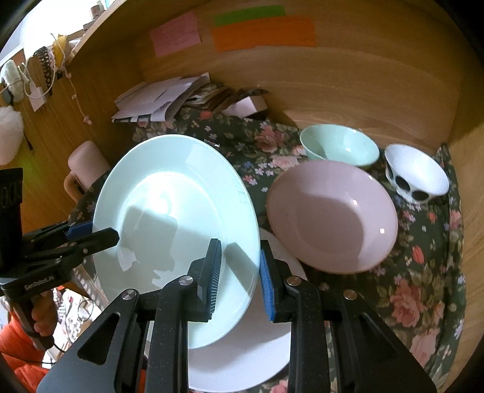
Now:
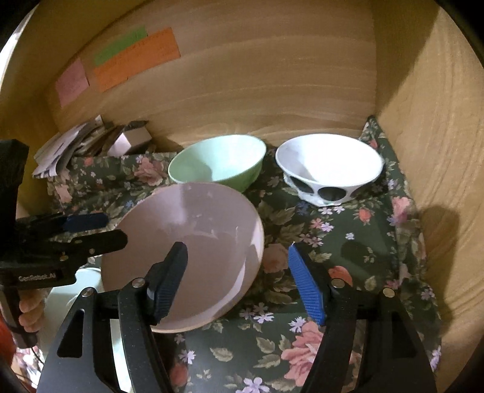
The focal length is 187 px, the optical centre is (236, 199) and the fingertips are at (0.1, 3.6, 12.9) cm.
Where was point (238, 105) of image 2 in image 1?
[357, 104]
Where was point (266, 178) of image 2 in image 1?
[368, 170]
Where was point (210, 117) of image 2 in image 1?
[330, 107]
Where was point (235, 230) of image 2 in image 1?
[371, 207]
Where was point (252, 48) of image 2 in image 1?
[378, 63]
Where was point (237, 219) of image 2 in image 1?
[374, 199]
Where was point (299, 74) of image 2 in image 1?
[406, 96]
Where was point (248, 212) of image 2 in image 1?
[384, 197]
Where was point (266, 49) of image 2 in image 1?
[387, 68]
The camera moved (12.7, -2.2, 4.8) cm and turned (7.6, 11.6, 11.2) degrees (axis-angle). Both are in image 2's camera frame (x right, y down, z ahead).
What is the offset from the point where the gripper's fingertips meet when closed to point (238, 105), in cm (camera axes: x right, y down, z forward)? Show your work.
Match in image 1: (357, 104)
Lens distortion: too large to triangulate
Estimated depth ≈ 27.8 cm
Right of the camera ≈ 0.4 cm
Down from the camera ≈ -15.5 cm
From the fingertips = (right, down, depth) - fingertips = (0.4, -15.5, 27.8) - (0.1, 3.6, 12.9) = (0.3, -19.1, 14.9) cm
Between the fingers? no
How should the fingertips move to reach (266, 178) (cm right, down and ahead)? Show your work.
Match in image 1: (368, 170)
Lens distortion: too large to triangulate
Estimated depth ≈ 27.7 cm
Right of the camera = (x - centre x) · depth / focal length = (266 - 236) · 27.7 / 187 = 4.4 cm
Down from the camera = (y - centre y) · depth / focal length = (178 - 199) · 27.7 / 187 = -3.1 cm
From the fingertips = (right, down, depth) - fingertips = (4.4, -3.1, 27.7) - (0.1, 3.6, 12.9) = (4.3, -6.7, 14.8) cm
Between the fingers? no
